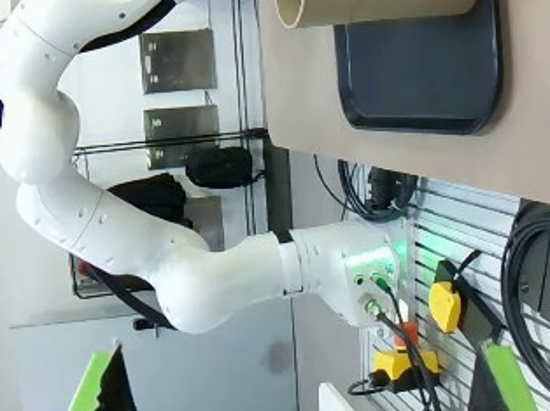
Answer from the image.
[request] Could you estimate how far the surface at [373, 256] is from the camera, in centimetres? Number only.
[reply] 100.4
[request] camera to the surface at [254, 67] distance pls
[centimetres] Number only.
[reply] 455.3
[request] how far away is the surface at [258, 86] from the camera in this shot
[centimetres] Number only.
[reply] 458.1
